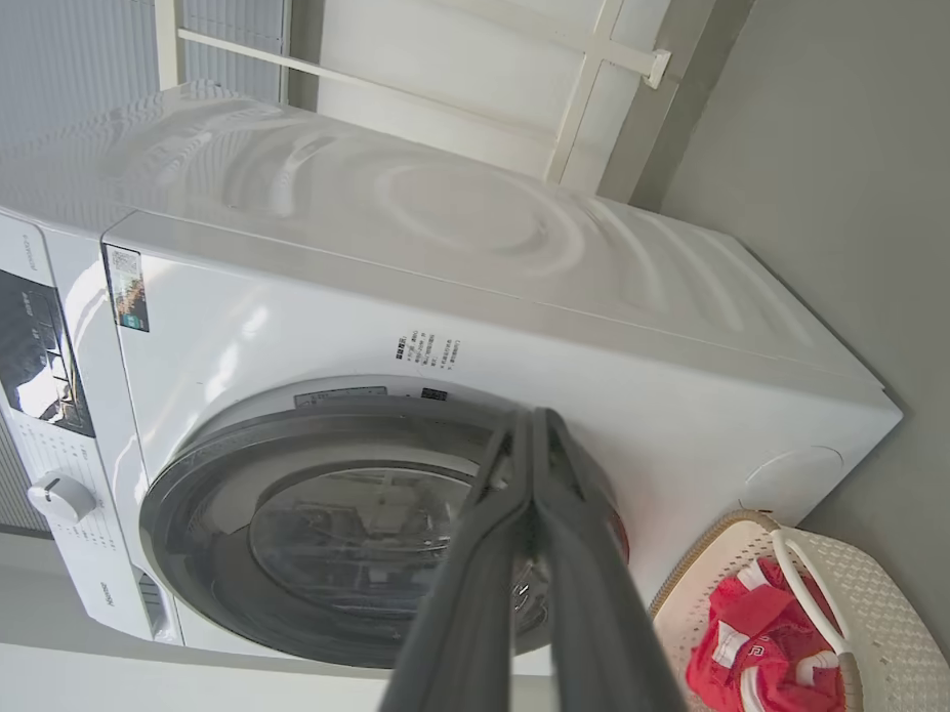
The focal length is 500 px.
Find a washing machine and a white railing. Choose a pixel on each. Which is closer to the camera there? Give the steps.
Washing machine: pixel (276, 295), depth ≈ 36.4 cm
White railing: pixel (527, 22), depth ≈ 104.4 cm
Compare the depths: 36.4 < 104.4
Closer: washing machine
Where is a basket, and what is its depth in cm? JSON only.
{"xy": [896, 672], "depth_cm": 36.9}
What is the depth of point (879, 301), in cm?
54.6
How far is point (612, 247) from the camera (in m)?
0.601
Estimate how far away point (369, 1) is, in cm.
104.9
